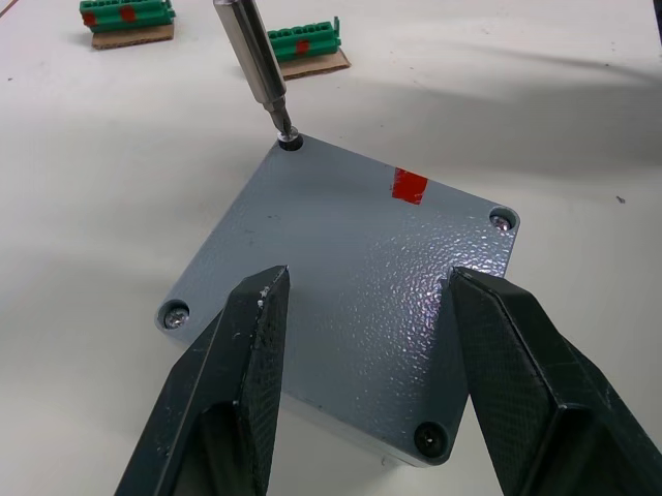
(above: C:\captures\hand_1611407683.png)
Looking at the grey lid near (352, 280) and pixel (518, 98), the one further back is pixel (518, 98).
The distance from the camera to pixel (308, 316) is 0.096 m.
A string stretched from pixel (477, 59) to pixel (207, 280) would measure 0.206 m.
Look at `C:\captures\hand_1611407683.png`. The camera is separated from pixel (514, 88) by 0.216 m.
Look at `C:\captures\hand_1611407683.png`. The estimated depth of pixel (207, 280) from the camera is 0.100 m.
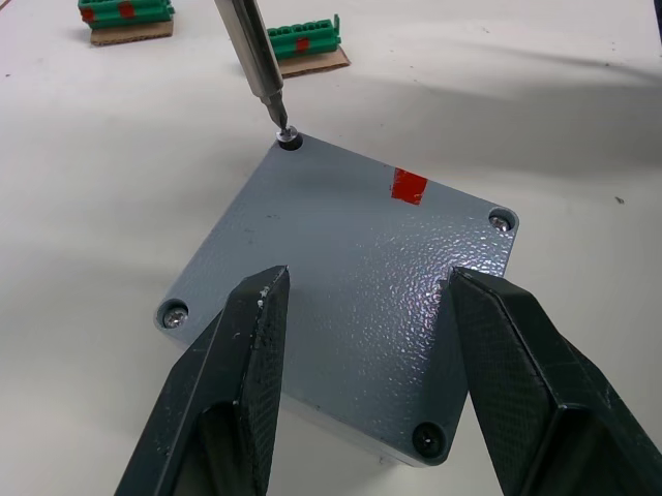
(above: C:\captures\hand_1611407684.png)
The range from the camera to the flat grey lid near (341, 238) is 0.109 m.
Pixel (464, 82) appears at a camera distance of 0.217 m.
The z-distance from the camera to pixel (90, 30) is 0.236 m.
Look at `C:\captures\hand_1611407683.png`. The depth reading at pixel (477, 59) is 0.227 m.
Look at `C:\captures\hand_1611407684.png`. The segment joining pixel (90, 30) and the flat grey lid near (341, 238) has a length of 0.231 m.
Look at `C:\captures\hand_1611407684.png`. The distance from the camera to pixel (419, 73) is 0.220 m.
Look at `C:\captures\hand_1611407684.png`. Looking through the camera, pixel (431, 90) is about 0.213 m away.
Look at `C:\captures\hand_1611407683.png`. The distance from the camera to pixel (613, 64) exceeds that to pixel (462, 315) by 0.136 m.
